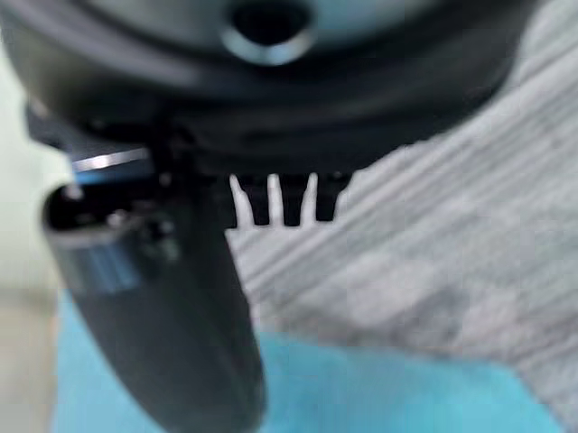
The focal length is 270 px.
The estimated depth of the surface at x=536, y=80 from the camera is 0.25 m.
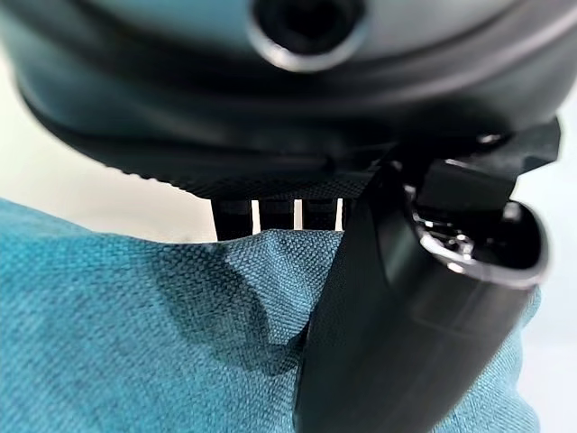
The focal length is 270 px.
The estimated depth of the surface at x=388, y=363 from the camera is 0.07 m.
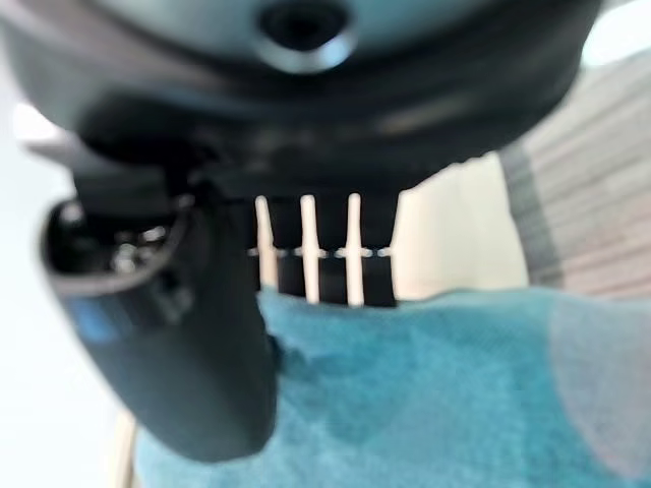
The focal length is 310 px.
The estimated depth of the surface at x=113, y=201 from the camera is 0.06 m.
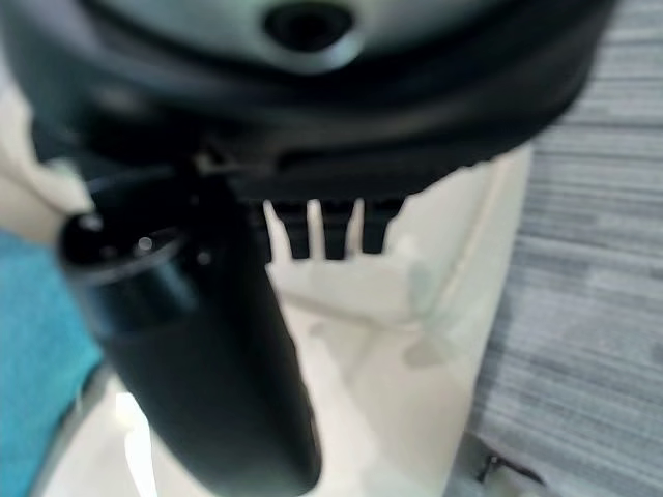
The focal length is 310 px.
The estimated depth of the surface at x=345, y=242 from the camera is 0.15 m.
